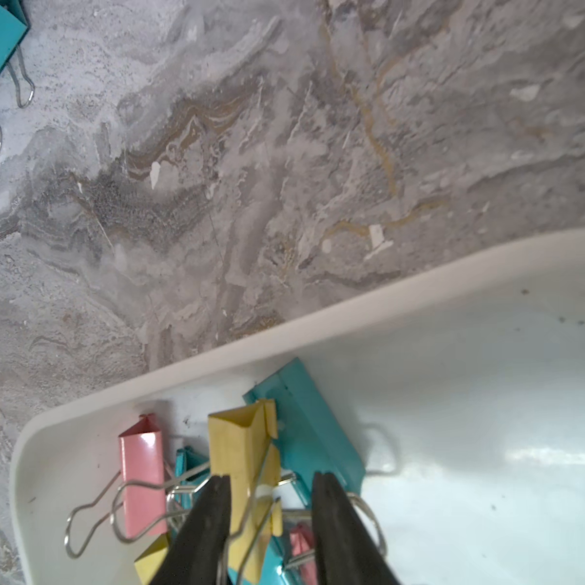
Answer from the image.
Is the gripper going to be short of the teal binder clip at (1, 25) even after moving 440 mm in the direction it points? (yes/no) No.
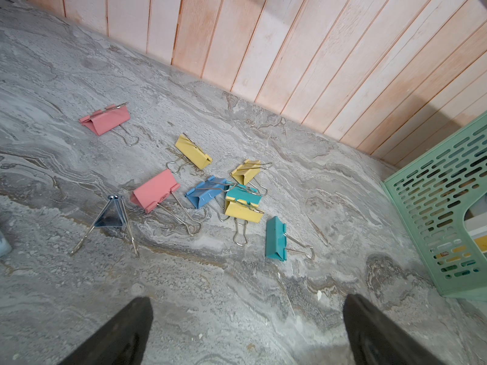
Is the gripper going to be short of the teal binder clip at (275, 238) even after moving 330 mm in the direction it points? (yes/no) No.
